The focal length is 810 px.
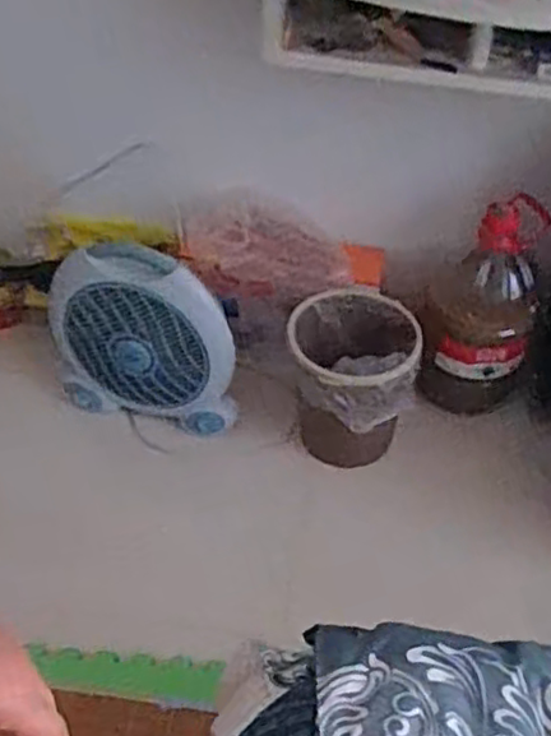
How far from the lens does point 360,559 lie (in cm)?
176.7

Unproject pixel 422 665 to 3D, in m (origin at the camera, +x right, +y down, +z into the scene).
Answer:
(0.138, 0.278, 0.722)

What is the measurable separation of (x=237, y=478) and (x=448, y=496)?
0.481 m

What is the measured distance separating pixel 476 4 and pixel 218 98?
0.510 meters

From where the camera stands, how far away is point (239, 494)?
186.8cm

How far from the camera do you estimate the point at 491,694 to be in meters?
0.696

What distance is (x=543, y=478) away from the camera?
164.1 cm

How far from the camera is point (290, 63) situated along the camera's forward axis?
1.405 meters

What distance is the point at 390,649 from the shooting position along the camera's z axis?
2.442ft

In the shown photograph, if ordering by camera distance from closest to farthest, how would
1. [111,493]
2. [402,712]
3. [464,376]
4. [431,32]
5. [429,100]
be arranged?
1. [402,712]
2. [431,32]
3. [429,100]
4. [464,376]
5. [111,493]

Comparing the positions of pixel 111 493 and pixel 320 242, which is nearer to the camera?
pixel 320 242

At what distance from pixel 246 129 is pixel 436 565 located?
3.082ft

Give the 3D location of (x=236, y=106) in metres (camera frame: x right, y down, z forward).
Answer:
(-0.057, -0.437, 1.536)

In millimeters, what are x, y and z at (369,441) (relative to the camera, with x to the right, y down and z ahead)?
(200, 158, 1715)

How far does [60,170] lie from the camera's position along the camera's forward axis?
1.864 metres

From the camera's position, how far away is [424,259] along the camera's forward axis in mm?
1709

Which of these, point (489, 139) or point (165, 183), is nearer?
point (489, 139)

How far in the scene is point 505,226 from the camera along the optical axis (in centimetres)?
161.0

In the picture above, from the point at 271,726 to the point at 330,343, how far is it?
962 millimetres

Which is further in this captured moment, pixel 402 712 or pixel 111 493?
pixel 111 493

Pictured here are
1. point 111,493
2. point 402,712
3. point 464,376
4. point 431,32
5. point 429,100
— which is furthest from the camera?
point 111,493

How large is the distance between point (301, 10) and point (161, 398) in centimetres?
75.2

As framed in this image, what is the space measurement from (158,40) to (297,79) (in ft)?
1.240
